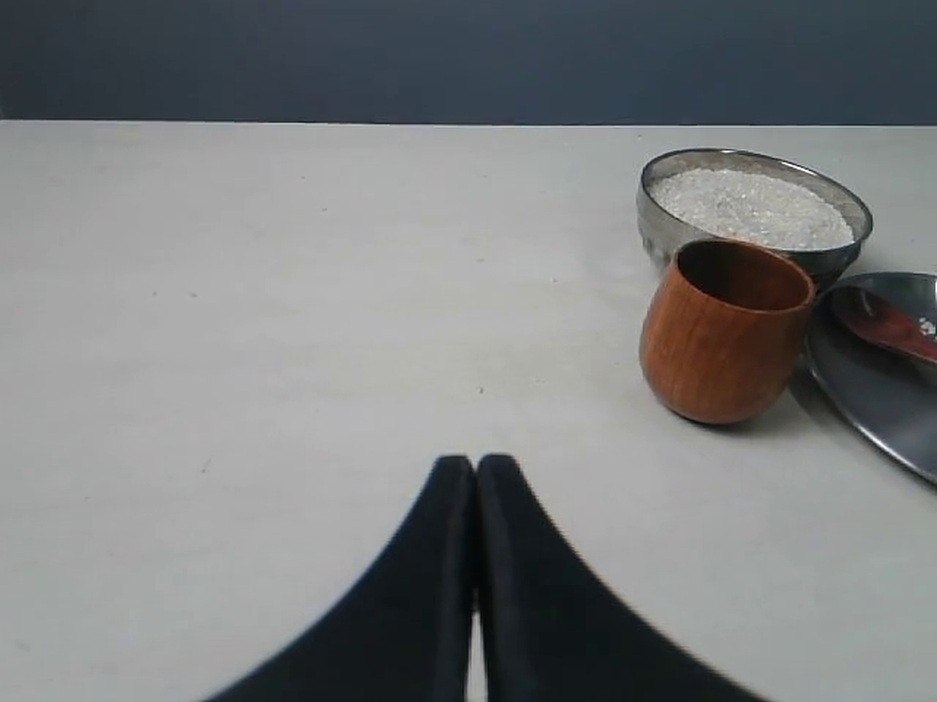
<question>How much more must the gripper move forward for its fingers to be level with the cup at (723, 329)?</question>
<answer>0.203 metres</answer>
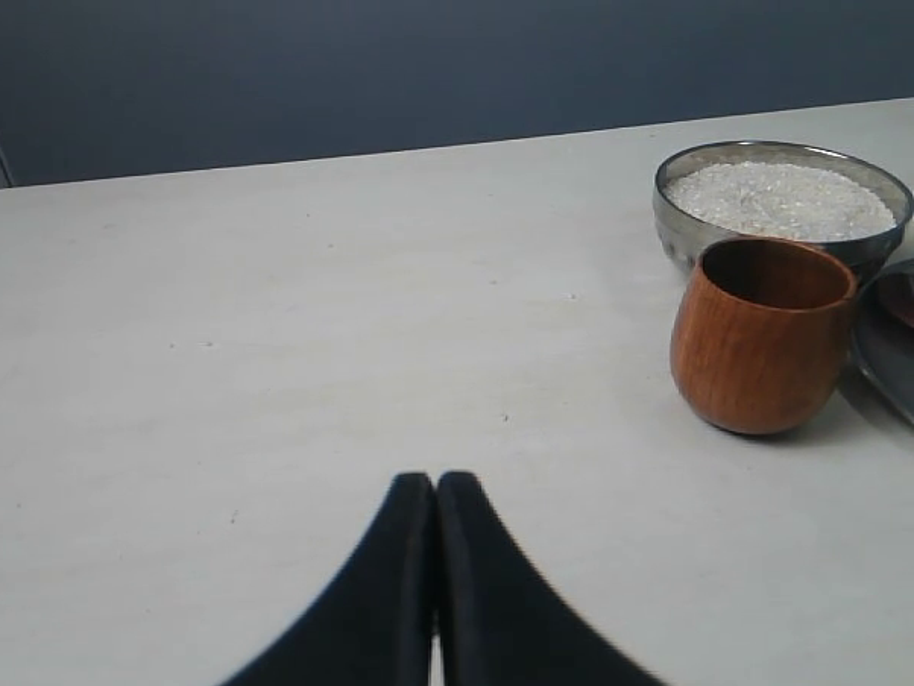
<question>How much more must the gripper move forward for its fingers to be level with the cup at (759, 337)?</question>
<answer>0.196 metres</answer>
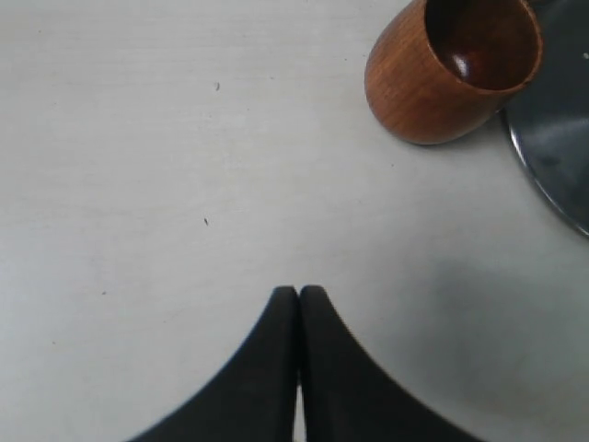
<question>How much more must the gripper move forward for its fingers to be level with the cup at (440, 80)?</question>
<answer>0.115 metres</answer>
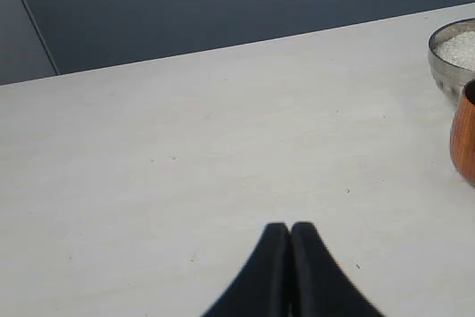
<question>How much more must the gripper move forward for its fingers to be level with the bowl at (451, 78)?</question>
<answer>0.305 metres</answer>
